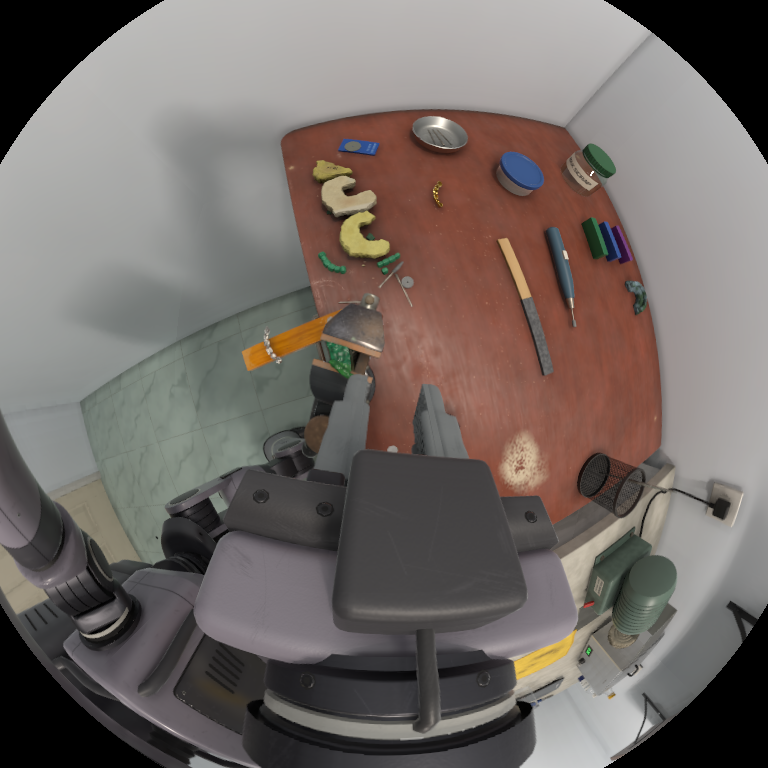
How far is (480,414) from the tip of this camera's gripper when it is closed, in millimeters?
211

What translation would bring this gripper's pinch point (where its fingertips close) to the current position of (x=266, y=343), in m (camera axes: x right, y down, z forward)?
(-0.145, -0.058, 0.139)

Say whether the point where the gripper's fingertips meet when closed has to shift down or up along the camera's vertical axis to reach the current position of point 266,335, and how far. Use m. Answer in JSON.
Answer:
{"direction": "up", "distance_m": 0.068}

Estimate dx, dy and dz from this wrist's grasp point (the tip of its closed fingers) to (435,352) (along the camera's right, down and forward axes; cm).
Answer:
(5.9, -4.8, 16.3)

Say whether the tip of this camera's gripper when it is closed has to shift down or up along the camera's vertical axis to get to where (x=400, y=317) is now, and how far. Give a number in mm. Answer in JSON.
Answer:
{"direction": "up", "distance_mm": 90}

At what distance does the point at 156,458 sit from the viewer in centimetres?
113.4

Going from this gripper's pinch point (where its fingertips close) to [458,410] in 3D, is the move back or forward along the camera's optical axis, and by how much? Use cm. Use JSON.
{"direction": "forward", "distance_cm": 16.9}

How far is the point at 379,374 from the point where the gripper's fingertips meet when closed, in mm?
163

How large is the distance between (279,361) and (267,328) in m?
0.05

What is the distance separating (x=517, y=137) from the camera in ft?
0.99

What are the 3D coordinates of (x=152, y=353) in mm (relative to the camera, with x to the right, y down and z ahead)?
(-1285, -169, 1081)

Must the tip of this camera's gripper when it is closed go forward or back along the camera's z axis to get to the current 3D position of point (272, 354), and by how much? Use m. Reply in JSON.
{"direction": "forward", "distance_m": 0.138}

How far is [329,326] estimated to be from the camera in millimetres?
216

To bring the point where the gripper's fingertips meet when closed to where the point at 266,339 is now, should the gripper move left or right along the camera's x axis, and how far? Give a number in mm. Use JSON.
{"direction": "left", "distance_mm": 144}

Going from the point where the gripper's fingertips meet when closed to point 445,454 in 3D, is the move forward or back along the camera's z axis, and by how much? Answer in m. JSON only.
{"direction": "back", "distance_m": 0.057}

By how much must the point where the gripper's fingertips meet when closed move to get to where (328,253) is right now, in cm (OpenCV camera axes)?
(-7.5, -17.5, 14.8)

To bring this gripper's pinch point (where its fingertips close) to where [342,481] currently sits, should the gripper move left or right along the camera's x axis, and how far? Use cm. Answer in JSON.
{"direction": "left", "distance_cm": 1.8}

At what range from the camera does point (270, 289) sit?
1003mm
